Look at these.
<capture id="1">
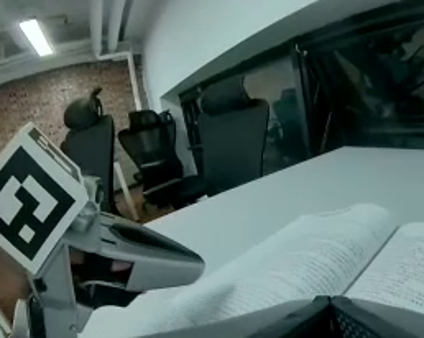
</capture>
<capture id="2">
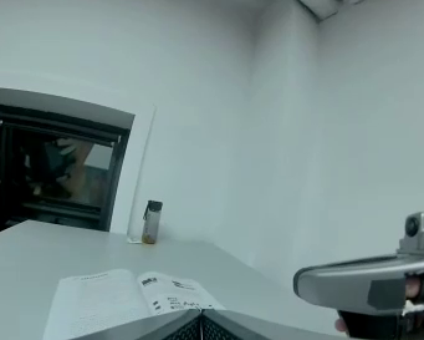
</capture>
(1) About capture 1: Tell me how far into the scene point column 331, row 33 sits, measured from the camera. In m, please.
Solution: 1.09
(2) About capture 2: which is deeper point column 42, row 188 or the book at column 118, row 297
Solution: point column 42, row 188
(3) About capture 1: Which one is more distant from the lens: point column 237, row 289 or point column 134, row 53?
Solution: point column 134, row 53
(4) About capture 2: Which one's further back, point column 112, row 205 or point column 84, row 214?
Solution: point column 84, row 214
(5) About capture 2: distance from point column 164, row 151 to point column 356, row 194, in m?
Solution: 0.92
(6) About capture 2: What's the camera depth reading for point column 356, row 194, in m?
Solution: 0.70
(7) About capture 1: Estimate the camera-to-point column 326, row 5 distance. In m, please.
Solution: 0.85
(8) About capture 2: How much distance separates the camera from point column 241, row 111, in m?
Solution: 1.23
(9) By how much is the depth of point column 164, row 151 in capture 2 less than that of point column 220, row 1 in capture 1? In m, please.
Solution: 0.52
